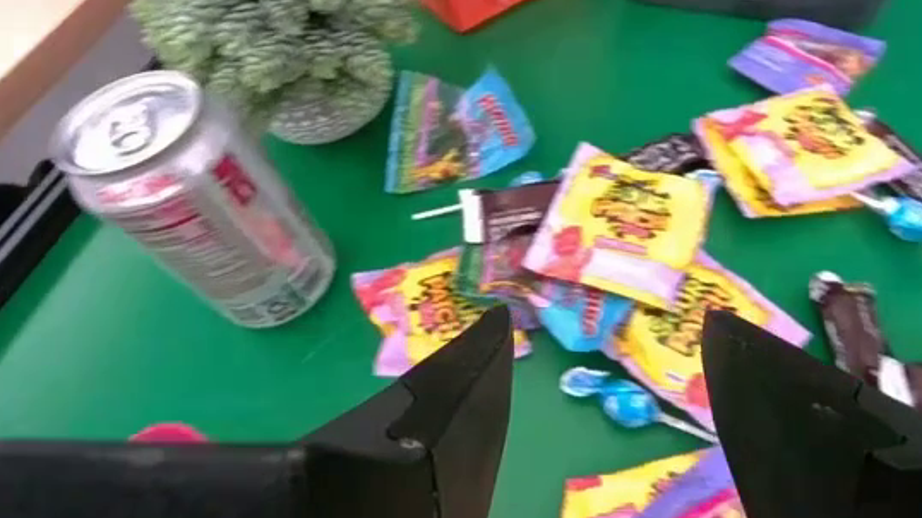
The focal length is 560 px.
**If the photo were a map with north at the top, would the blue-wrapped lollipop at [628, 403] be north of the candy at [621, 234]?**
No

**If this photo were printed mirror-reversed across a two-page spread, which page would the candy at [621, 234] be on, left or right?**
Left

